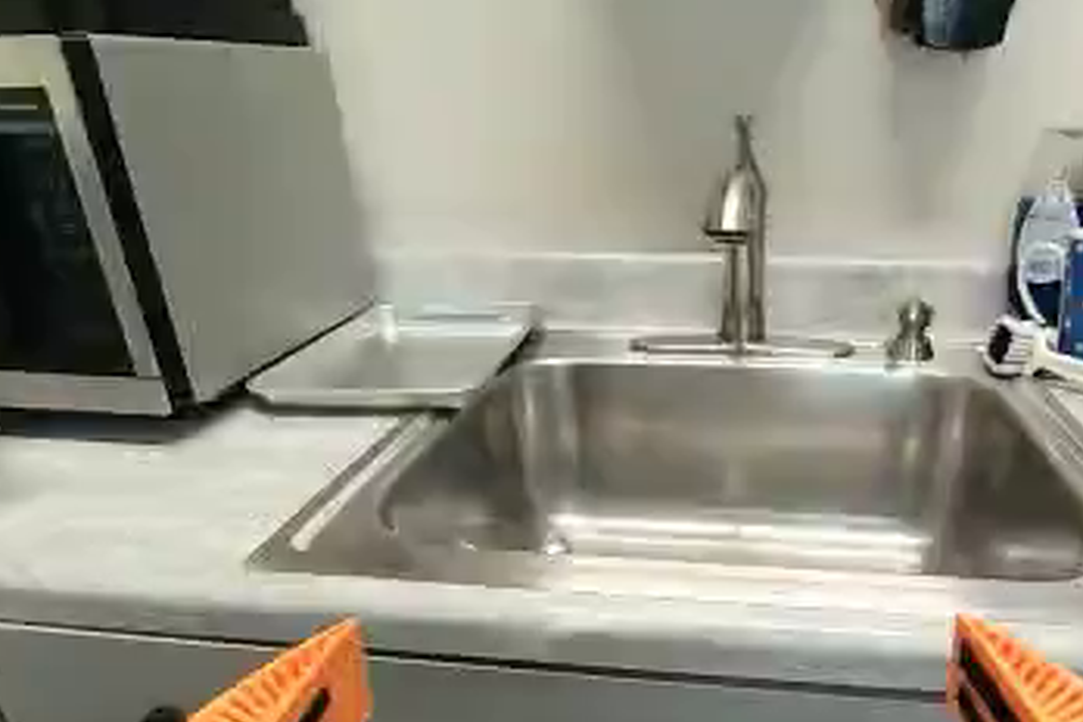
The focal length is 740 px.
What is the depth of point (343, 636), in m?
0.17
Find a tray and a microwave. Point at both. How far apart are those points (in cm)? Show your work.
Tray: at (390, 359), depth ≈ 84.8 cm
Microwave: at (141, 206), depth ≈ 58.2 cm
Difference across the image ≈ 13.3 cm
Depth difference = 84.8 − 58.2 = 26.6 cm
Straight-line distance = √(difference across the image² + depth difference²) = √(13.3² + 26.6²) = 29.7 cm
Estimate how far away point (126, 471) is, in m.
0.61
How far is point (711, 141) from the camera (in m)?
0.88
